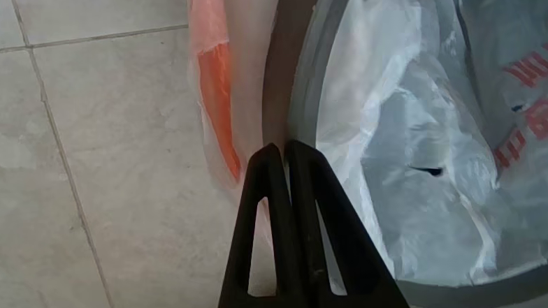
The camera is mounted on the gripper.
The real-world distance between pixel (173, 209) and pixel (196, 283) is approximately 12 centimeters.
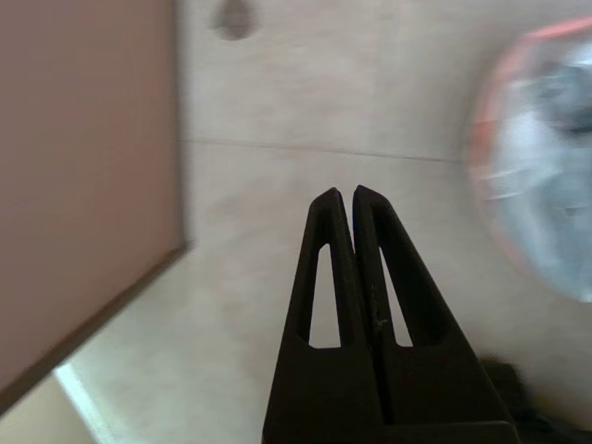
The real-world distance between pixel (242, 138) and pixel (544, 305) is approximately 55 centimeters.
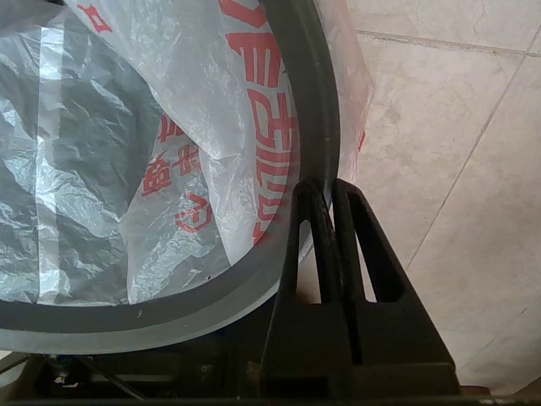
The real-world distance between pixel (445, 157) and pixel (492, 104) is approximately 8 centimeters.
